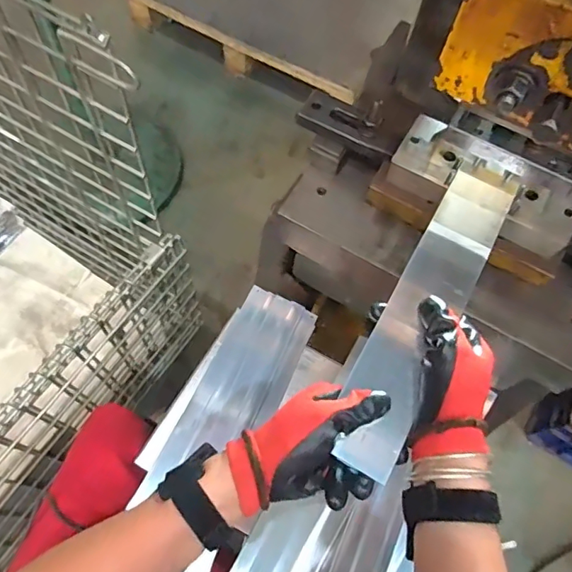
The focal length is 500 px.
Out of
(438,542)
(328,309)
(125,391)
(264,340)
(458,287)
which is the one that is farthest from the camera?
(328,309)

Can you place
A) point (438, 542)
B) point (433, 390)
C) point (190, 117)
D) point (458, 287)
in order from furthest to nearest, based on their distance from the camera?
point (190, 117) → point (458, 287) → point (433, 390) → point (438, 542)

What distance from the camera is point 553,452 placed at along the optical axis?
1.154m

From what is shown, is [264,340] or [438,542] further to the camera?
[264,340]

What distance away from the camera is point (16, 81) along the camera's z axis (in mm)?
605

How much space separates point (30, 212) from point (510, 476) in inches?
47.85

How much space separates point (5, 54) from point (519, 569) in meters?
1.283

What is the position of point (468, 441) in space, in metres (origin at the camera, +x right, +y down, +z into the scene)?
(0.137, 0.117, 0.380)

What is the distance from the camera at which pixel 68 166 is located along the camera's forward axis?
72.5 cm

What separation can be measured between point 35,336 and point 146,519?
80.7 cm

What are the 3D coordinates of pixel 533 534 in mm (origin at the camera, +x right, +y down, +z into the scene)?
(531, 534, 1088)

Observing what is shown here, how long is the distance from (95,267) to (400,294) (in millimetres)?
845

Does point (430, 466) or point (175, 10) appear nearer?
point (430, 466)

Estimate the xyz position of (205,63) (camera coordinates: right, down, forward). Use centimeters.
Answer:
(-23.9, -66.1, 148.0)

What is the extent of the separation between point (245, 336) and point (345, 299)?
0.462 feet

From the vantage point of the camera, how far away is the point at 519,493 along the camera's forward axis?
44.30 inches

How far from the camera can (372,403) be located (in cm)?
39.1

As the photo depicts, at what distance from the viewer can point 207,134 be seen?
1489mm

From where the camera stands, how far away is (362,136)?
1.791ft

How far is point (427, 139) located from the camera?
52.7 cm

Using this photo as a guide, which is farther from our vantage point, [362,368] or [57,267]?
[57,267]

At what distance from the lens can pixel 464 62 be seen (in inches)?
13.76

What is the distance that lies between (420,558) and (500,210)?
323 millimetres
